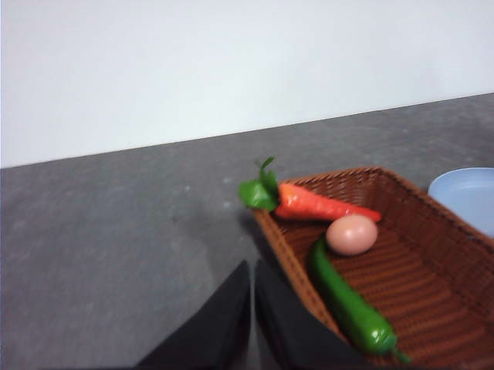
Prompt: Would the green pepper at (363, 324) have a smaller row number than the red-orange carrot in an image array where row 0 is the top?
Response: no

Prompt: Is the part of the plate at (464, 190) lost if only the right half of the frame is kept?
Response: no

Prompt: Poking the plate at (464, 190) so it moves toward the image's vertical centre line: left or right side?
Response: right

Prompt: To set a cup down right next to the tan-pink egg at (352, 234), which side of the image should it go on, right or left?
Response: right

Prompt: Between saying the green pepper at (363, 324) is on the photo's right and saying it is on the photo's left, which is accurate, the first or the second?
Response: the first

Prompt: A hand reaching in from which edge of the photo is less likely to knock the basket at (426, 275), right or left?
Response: left

